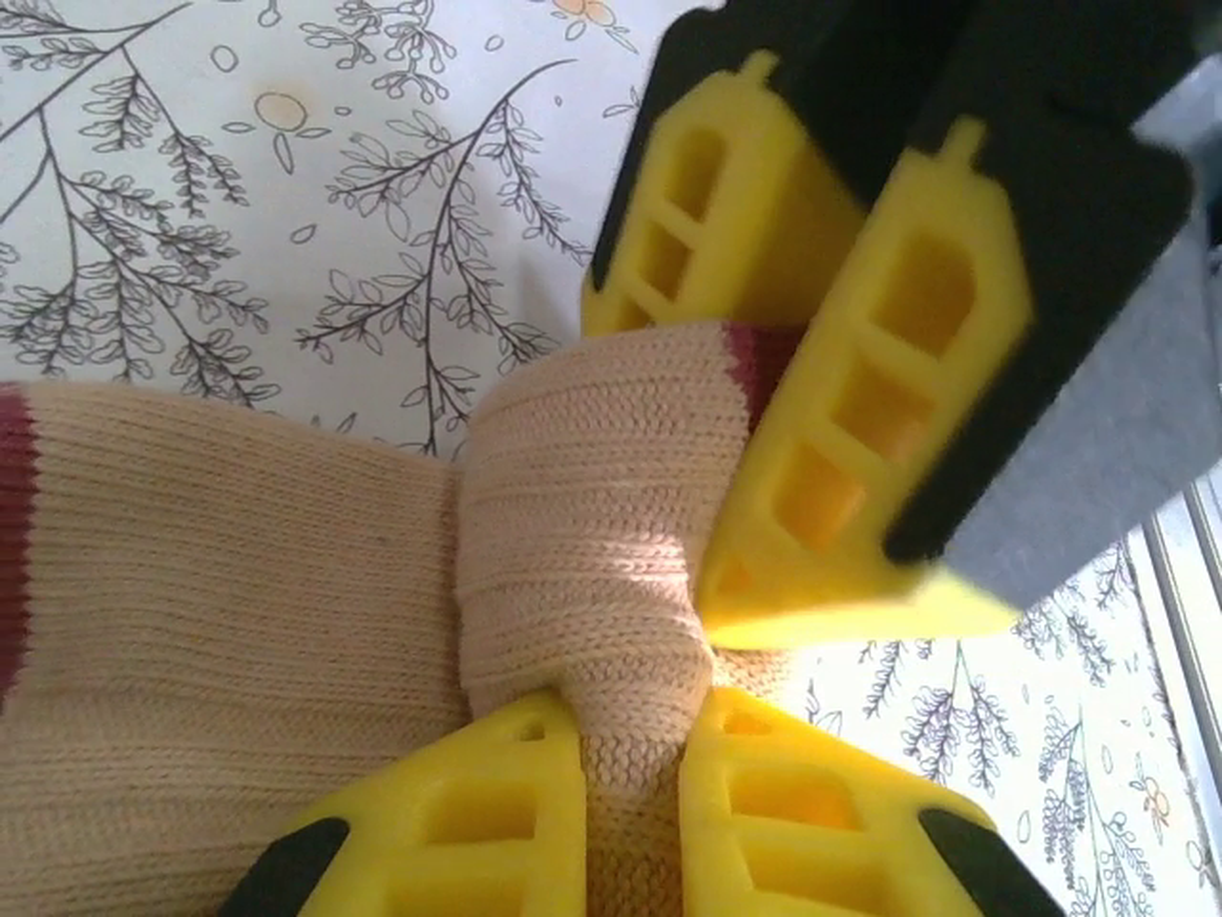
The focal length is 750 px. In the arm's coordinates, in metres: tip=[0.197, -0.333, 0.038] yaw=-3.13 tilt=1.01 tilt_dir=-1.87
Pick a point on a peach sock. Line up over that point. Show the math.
Peach sock: pixel (230, 633)
Going straight down, the gripper lands at: (631, 732)
Error right in the image ≈ -0.049 m
Error up in the image ≈ 0.012 m
Image right, in the arm's axes = (cos(yaw), sin(yaw)) = (cos(-3.13), sin(-3.13)) = (-1.000, -0.012)
Image up, in the arm's axes = (-sin(yaw), cos(yaw)) = (0.012, -1.000)
Move = error right × image right + error up × image up = -0.049 × (-1.000, -0.012) + 0.012 × (0.012, -1.000) = (0.049, -0.011) m
Goal = tip + move = (0.197, -0.333) + (0.049, -0.011) = (0.246, -0.344) m
Length of the move = √(0.049² + (-0.011)²) = 0.050 m
Already lined up (within 0.02 m)? 0.050 ≥ 0.02, so no
